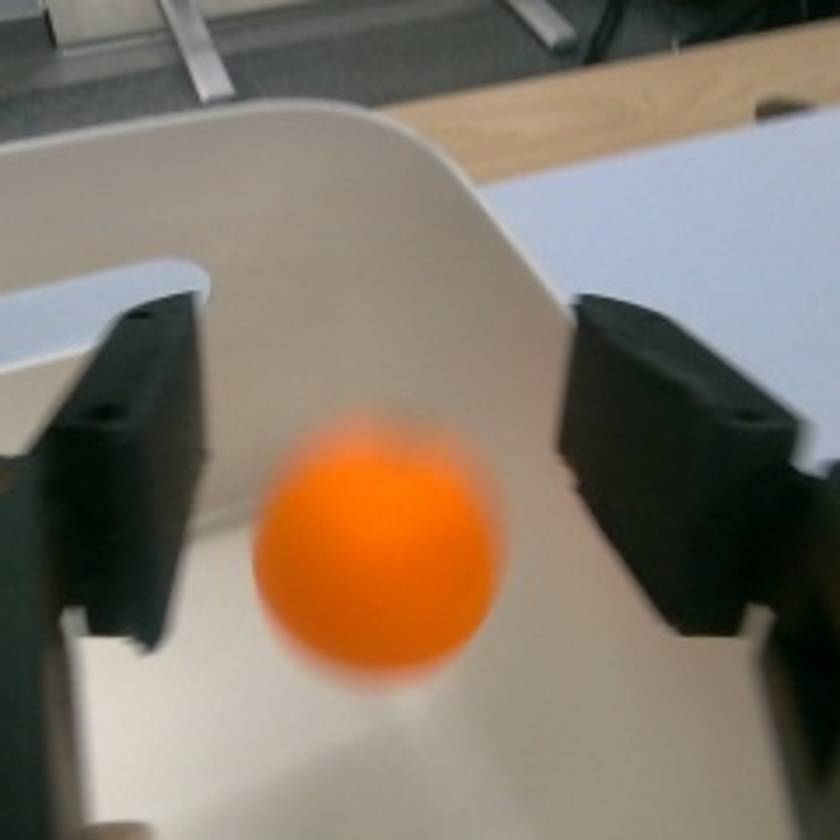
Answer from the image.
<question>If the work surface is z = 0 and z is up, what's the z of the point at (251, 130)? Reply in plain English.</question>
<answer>Its height is 13.9 centimeters.</answer>
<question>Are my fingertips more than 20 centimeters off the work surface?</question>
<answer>Nope</answer>
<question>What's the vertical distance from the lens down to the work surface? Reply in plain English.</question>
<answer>It's 24.3 centimeters up.</answer>
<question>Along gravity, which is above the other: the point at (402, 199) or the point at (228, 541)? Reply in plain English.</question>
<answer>It's the point at (402, 199).</answer>
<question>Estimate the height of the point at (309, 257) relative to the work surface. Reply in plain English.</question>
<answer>It's 10.6 centimeters up.</answer>
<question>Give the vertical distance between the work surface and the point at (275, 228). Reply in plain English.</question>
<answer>It's 11.5 centimeters up.</answer>
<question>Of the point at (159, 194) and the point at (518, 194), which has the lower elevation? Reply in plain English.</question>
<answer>It's the point at (518, 194).</answer>
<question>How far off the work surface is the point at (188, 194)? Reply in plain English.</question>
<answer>It's 12.6 centimeters up.</answer>
